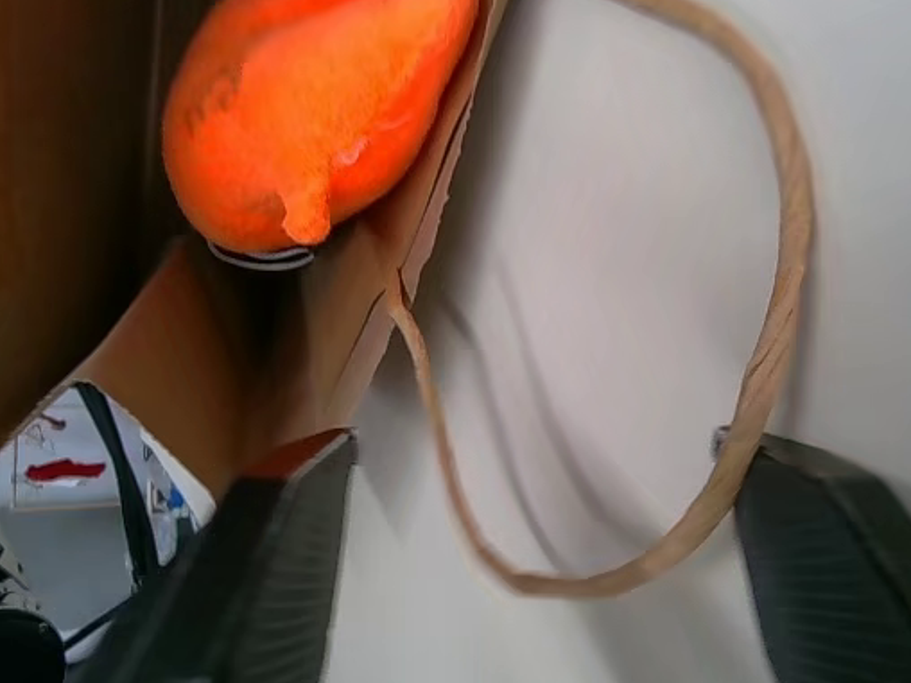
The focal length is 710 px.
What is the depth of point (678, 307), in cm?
10.8
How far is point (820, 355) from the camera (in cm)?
9.0
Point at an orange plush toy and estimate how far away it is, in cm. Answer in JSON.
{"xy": [312, 77], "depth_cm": 13.0}
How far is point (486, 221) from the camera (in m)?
0.155
